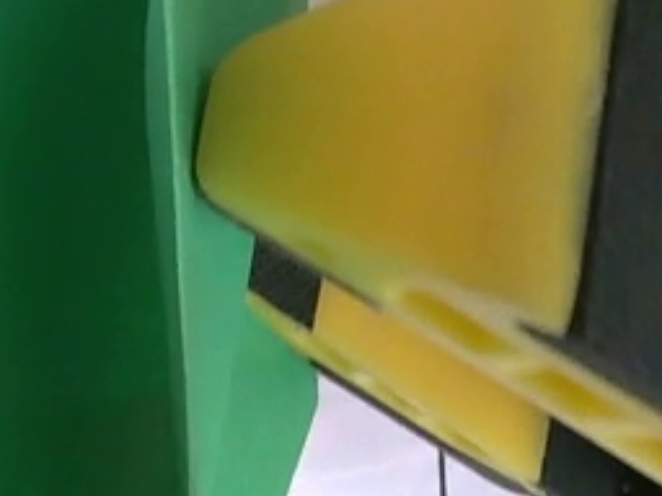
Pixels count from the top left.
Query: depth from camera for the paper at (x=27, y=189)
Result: 10.7 centimetres
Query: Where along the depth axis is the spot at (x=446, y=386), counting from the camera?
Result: 14.6 centimetres
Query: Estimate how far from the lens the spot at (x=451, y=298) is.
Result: 8.5 centimetres
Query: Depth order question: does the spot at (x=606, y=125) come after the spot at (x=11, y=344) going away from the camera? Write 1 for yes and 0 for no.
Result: 0
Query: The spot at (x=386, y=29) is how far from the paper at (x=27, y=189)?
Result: 4.3 centimetres
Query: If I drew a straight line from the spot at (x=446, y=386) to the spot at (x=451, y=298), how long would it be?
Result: 6.3 centimetres
